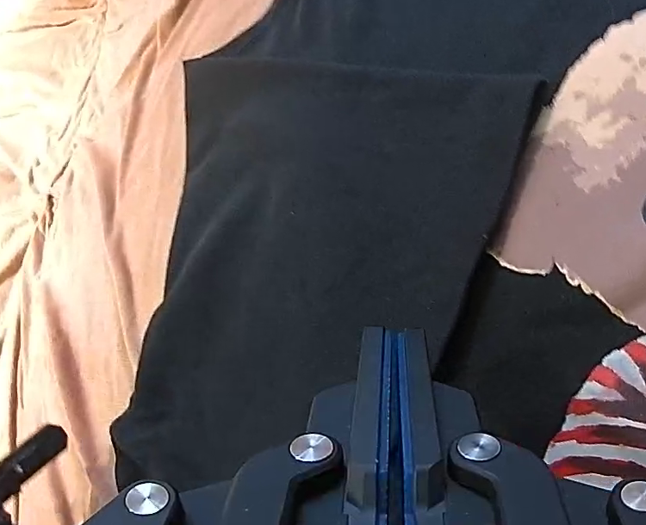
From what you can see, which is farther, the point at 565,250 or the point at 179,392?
the point at 179,392

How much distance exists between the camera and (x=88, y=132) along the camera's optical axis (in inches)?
20.74

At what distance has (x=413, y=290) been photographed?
0.173 metres

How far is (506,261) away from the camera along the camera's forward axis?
149mm

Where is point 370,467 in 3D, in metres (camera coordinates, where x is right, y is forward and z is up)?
(0.007, 0.079, -0.032)

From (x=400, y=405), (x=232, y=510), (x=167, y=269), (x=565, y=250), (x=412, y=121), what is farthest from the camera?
(x=167, y=269)

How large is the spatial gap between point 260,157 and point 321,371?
0.118 meters

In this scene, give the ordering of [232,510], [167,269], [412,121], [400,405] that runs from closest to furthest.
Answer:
[232,510] < [400,405] < [412,121] < [167,269]

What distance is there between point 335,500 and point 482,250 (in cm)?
9.9

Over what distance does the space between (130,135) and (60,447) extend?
10.26 inches

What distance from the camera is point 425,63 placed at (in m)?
0.202

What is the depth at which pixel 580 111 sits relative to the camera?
0.140 metres

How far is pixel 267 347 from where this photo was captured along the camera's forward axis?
21.5 centimetres

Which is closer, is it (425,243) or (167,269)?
(425,243)

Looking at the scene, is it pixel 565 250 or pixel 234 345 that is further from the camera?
pixel 234 345

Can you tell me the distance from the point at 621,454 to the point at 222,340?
0.561ft

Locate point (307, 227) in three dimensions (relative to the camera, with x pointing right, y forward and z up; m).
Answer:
(-0.006, 0.221, 0.014)

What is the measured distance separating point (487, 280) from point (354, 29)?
0.480ft

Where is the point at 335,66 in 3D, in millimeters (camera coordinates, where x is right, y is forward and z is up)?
(5, 240, 90)

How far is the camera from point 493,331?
0.483 feet

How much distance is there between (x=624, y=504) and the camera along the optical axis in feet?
0.211

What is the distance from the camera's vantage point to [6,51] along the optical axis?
71.1cm

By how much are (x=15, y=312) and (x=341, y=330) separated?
50.0 centimetres
